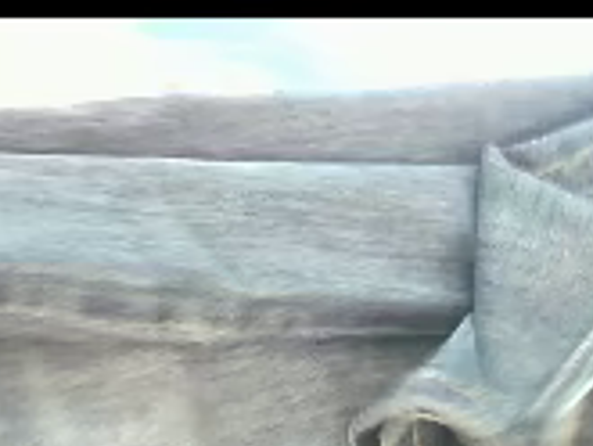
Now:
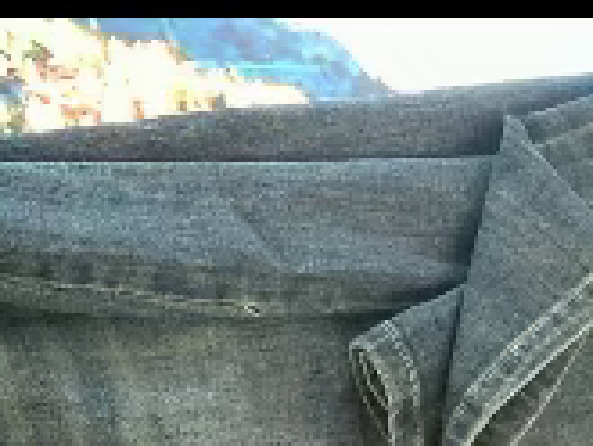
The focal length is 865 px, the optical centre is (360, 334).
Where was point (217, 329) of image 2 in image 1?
[159, 355]
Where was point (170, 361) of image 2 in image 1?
[103, 391]
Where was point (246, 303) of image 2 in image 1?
[193, 328]
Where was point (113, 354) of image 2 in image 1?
[33, 382]
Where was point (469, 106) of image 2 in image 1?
[454, 104]
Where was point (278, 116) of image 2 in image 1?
[237, 109]
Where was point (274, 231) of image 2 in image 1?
[226, 248]
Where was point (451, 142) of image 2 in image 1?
[433, 144]
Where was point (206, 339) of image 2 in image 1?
[145, 366]
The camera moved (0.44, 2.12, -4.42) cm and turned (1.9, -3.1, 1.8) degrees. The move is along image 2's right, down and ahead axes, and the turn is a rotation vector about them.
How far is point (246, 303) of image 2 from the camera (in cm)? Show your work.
Same point in image 1: (193, 328)
Lens distortion: small
Without the rotation = (193, 328) rotated by (-1.9, 3.1, -1.8) degrees = (241, 361)
Disparity in y = 361 - 303 = 58 px
Pixels from centre = 361 - 334 = 27 px
Depth = (focal length * move down - pixels from centre * move ahead) / disparity = (865 * 2.12 - 27 * (-4.42)) / 58 = (1833.8 - (-119.34)) / 58 = 1953.14 / 58 = 33.7 cm
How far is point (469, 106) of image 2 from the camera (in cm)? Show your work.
Same point in image 1: (454, 104)
Lens distortion: small
Without the rotation = (454, 104) rotated by (-1.9, 3.1, -1.8) degrees = (494, 129)
Disparity in x = 494 - 469 = 25 px
Pixels from centre = 494 - 360 = 134 px
Depth = (focal length * move right - pixels from centre * move ahead) / disparity = (865 * 0.44 - 134 * (-4.42)) / 25 = (380.6 - (-592.28)) / 25 = 972.88 / 25 = 38.9 cm
